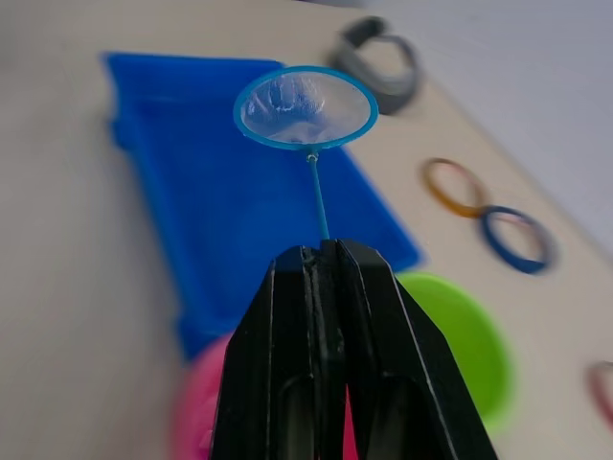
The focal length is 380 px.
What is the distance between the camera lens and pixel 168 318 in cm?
26.4

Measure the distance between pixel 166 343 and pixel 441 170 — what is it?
0.41 meters

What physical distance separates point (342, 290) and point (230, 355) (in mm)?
25

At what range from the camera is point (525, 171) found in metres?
0.58

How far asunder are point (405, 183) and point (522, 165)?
0.25 metres

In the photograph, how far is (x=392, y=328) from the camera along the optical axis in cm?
6.2

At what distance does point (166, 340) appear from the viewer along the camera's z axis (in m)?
0.26

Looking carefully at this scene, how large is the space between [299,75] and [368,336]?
178mm

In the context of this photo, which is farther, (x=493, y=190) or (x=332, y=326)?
(x=493, y=190)

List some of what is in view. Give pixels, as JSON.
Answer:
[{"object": "net", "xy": [306, 106]}]

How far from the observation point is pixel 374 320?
0.06 m

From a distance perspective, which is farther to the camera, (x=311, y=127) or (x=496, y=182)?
(x=496, y=182)

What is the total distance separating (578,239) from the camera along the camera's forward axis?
50.9 centimetres

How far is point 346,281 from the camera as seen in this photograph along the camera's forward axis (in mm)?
74

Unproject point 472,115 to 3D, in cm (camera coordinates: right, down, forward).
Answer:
(27.9, -18.7, 62.7)

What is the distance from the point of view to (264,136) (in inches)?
7.39

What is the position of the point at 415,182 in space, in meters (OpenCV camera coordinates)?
(0.137, -0.056, 0.474)

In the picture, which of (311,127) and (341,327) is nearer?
(341,327)
